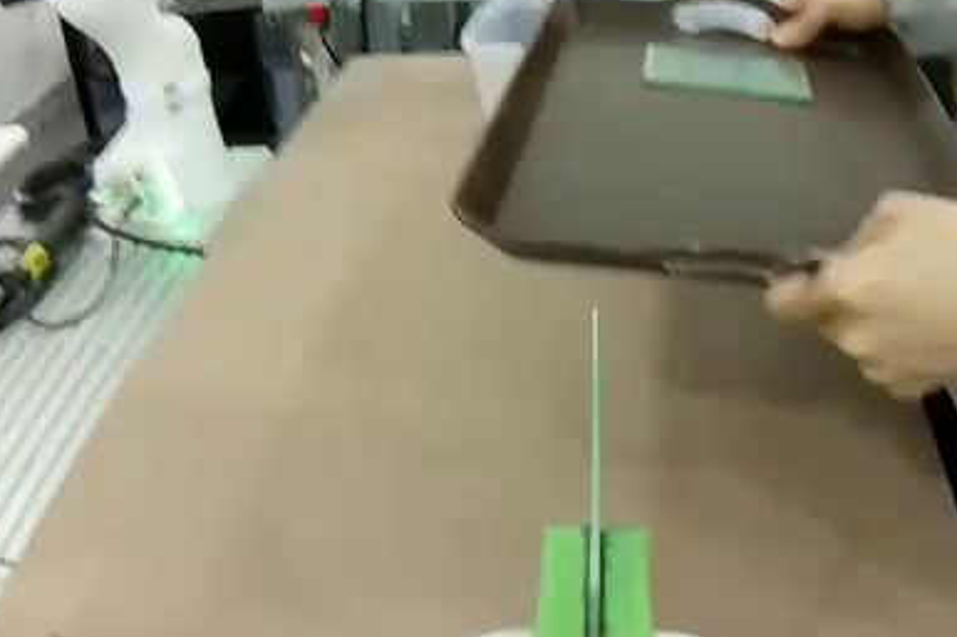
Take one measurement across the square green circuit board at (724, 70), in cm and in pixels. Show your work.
Real span ≈ 12.2 cm
Endpoints: (643, 60), (808, 81)
Span in the image = sqrt((808 - 643)^2 + (81 - 60)^2) = 166 px
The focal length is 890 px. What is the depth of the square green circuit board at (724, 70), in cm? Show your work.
Distance from the camera = focal length * real span / span in the image = 890 * 12.2 / 166 = 65.4 cm
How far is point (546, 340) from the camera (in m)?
0.655
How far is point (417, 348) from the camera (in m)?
0.651
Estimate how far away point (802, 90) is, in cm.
60.4
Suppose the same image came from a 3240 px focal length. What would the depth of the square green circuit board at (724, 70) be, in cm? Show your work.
Distance from the camera = focal length * real span / span in the image = 3240 * 12.2 / 166 = 238.1 cm
